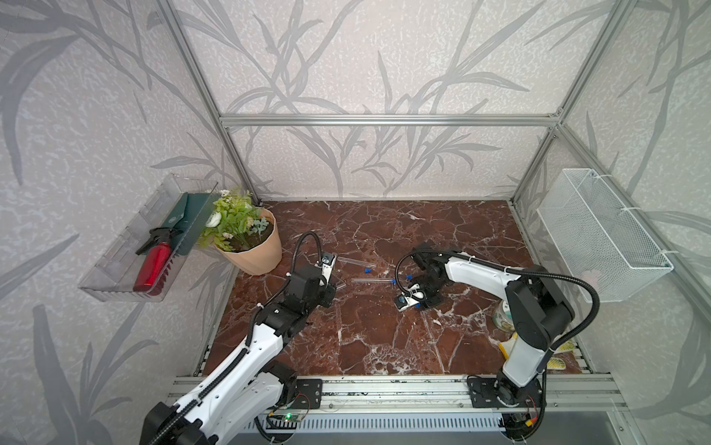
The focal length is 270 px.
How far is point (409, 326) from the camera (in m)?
0.87
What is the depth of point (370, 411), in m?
0.73
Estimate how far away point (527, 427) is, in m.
0.71
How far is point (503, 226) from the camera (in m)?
1.14
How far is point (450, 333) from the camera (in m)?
0.86
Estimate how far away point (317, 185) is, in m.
1.21
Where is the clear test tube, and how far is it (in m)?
(360, 280), 0.972 m
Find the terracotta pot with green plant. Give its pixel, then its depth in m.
(247, 236), 0.953 m
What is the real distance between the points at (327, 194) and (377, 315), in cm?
60.9
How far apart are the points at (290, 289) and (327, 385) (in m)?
0.36
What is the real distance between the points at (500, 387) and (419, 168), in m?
0.81
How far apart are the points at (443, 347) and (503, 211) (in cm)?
66.9
